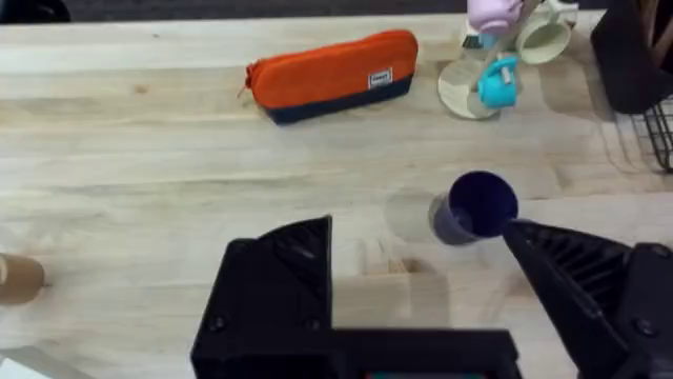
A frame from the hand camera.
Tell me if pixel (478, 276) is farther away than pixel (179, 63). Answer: Nope.
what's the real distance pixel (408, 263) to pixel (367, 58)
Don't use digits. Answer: Two hundred seventy-one millimetres.
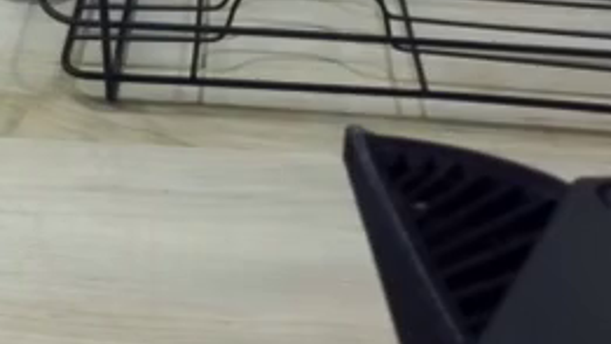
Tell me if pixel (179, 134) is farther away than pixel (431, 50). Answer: Nope.
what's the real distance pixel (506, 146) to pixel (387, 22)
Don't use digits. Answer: One hundred one millimetres.
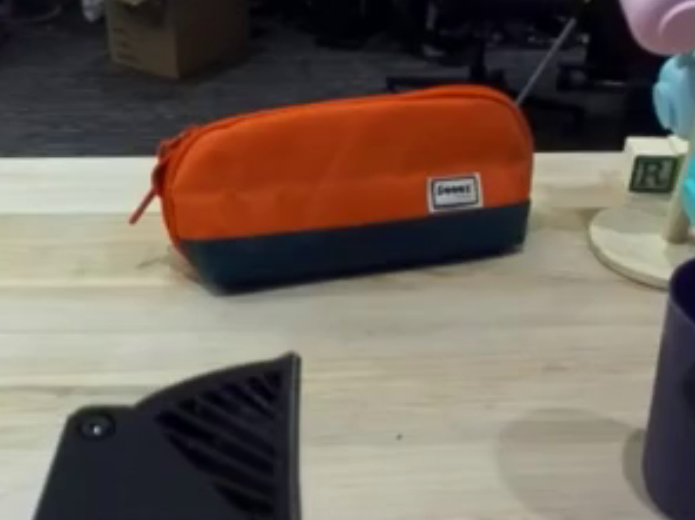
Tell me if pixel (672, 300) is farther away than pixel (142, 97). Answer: Nope.
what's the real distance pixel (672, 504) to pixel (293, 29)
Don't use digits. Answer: Three thousand seven hundred ninety-four millimetres.
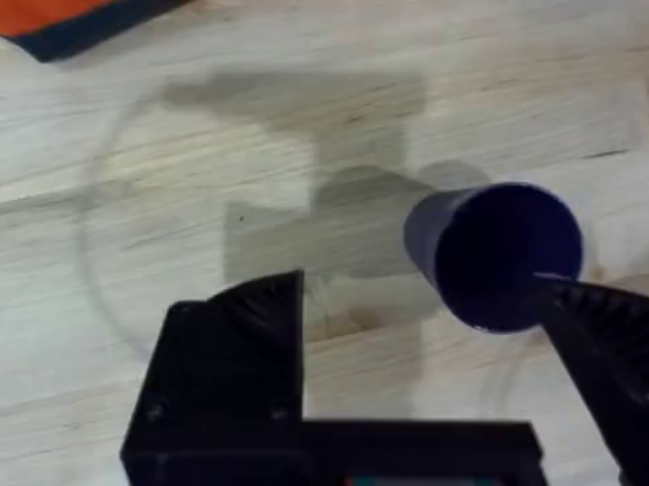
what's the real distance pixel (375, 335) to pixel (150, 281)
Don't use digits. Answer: One hundred sixty-two millimetres.
